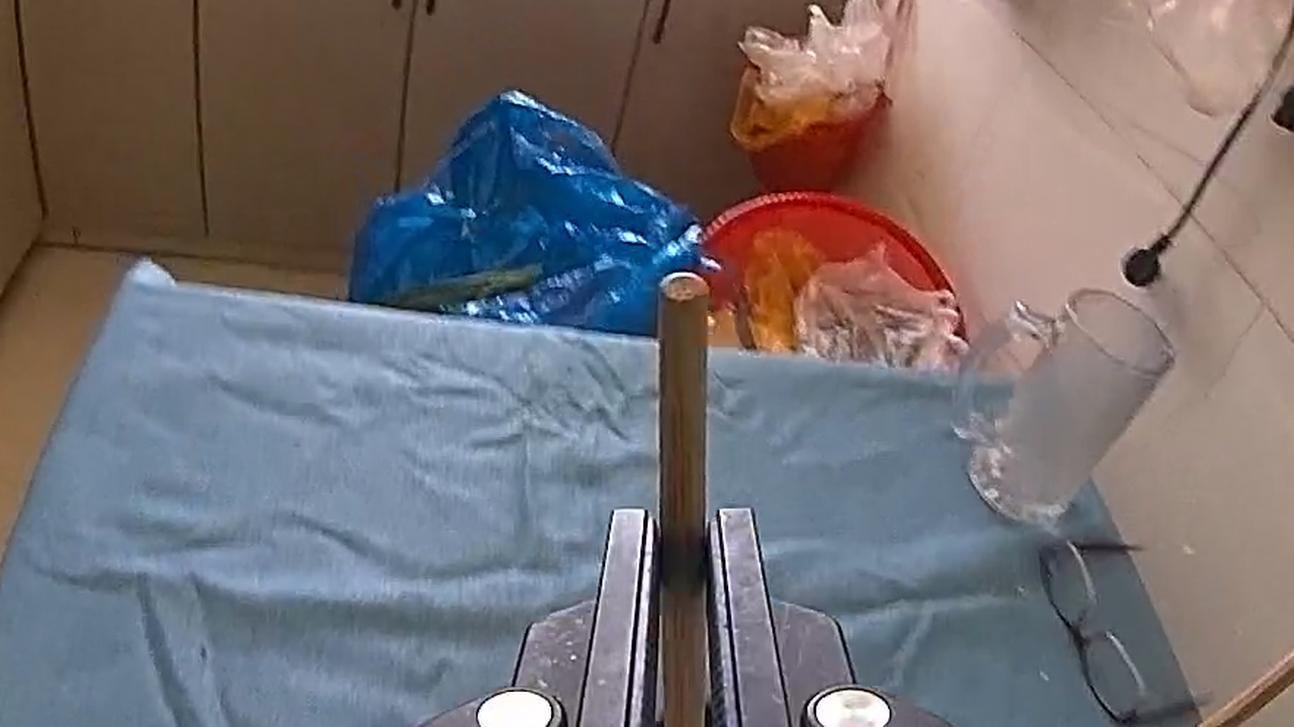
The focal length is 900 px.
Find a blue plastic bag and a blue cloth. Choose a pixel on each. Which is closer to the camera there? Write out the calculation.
Blue plastic bag: pixel (531, 229), depth ≈ 89.8 cm
Blue cloth: pixel (295, 526), depth ≈ 43.6 cm
Compare the depths: 43.6 < 89.8
Answer: blue cloth
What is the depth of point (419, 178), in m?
1.514
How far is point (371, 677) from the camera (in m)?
0.384
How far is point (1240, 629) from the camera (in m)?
0.588
